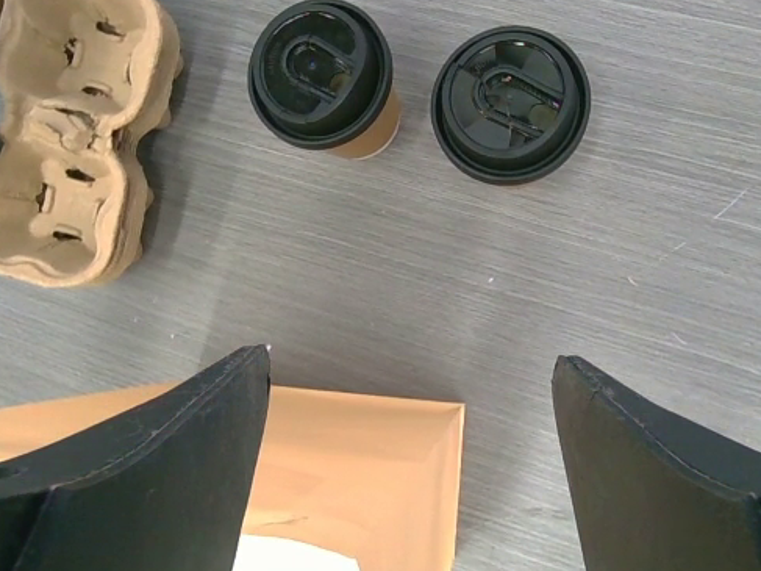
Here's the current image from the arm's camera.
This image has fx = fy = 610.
Prompt: Hey, the place where the brown paper bag seen at (342, 504) is: how would the black-lidded coffee cup seen at (321, 61) have to move to get there, in the camera's left/right, up/down and forward/back? [centimetres] No need to be exact.
Response: right 3 cm, down 20 cm, back 16 cm

Prompt: Does the black-lidded coffee cup have a width below 10 cm?
Response: yes

